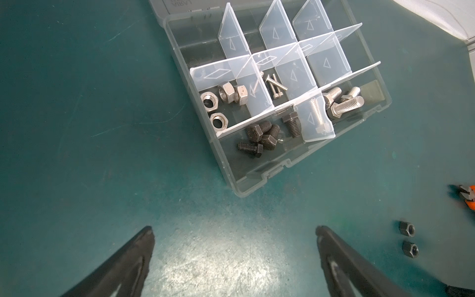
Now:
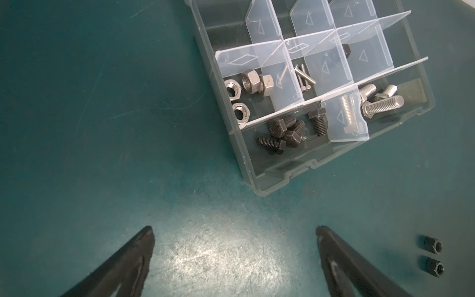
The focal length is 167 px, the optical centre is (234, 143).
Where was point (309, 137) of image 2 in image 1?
[286, 139]
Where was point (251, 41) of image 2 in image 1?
[225, 56]
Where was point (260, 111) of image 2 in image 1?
[239, 119]
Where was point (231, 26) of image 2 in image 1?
[206, 43]
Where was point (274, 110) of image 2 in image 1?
[249, 117]
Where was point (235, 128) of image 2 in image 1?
[213, 136]
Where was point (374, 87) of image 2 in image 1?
[339, 90]
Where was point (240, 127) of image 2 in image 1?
[216, 135]
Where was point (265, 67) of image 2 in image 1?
[240, 79]
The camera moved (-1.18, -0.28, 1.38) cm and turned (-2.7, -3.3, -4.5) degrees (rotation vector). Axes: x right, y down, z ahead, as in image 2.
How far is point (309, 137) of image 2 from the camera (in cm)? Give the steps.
Match in image 1: (286, 139)
Lens distortion: small
Without the rotation = (286, 139) rotated by (2.7, 3.3, 4.5) degrees = (297, 136)
Parallax in x = 297 - 309 = -12 px
Pixels from centre = 297 - 234 = 63 px
Depth = (focal length * move right - pixels from centre * move ahead) / parallax = (167 * (-1.18) - 63 * 1.38) / (-12) = (-197.06 - 86.94) / (-12) = -284 / (-12) = 23.7 cm
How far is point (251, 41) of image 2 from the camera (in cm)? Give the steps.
Match in image 1: (225, 56)
Lens distortion: small, but non-square pixels can throw off triangulation
Depth: about 21.8 cm
